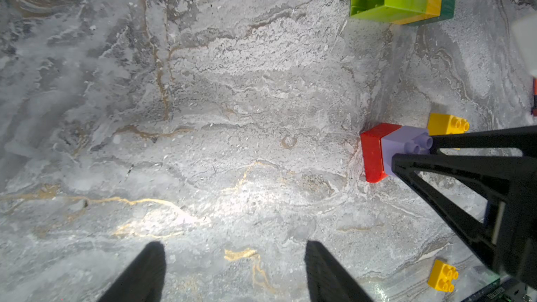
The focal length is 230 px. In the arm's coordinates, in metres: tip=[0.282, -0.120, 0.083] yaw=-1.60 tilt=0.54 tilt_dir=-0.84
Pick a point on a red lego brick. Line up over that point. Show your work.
Red lego brick: pixel (371, 137)
Where the gripper would land: (194, 190)
Error right in the picture ~ 0.158 m
Error up in the picture ~ 0.026 m
Picture right, in the arm's axes = (cos(yaw), sin(yaw)) = (cos(-1.60), sin(-1.60)) = (-0.029, -1.000)
Picture up, in the arm's axes = (-sin(yaw), cos(yaw)) = (1.000, -0.029)
Move = error right * picture right + error up * picture up = 0.158 * (-0.029, -1.000) + 0.026 * (1.000, -0.029) = (0.021, -0.159) m
New position = tip + move = (0.282, -0.120) + (0.021, -0.159) = (0.303, -0.279) m
Length of the move = sqrt(0.021**2 + (-0.159)**2) = 0.160 m
Lined up to begin with (within 0.02 m)? 0.160 >= 0.02, so no
